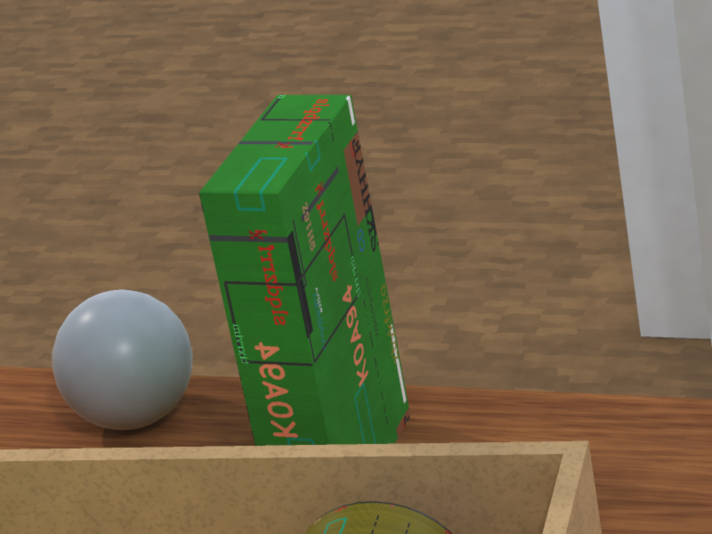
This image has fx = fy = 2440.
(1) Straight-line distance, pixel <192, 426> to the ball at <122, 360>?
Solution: 2.2 inches
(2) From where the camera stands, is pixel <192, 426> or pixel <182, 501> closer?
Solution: pixel <182, 501>
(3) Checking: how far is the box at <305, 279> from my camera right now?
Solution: 40.0 inches
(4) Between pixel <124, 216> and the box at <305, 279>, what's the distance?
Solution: 90.7 inches
